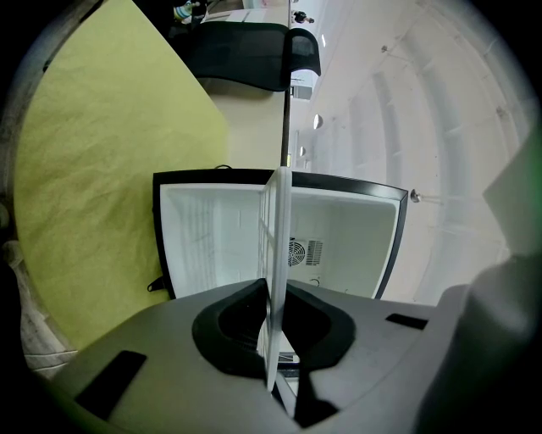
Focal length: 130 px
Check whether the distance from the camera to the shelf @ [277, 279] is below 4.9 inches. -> Yes.
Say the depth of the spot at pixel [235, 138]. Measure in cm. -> 51.4
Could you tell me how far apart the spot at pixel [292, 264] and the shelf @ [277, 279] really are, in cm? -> 35.4
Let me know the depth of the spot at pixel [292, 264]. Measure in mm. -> 408
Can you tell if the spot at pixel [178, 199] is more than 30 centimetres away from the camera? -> No.
